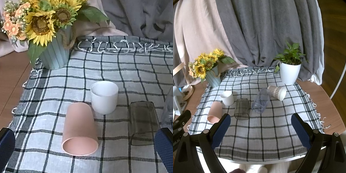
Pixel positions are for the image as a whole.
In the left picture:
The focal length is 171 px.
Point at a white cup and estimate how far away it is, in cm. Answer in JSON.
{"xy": [104, 97], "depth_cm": 38.1}
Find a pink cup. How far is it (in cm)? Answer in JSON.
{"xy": [78, 129], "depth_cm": 31.9}
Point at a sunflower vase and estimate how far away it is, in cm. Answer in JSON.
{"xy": [56, 56], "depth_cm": 54.6}
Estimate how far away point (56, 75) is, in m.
0.561
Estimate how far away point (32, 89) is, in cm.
50.8
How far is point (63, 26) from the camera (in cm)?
40.5
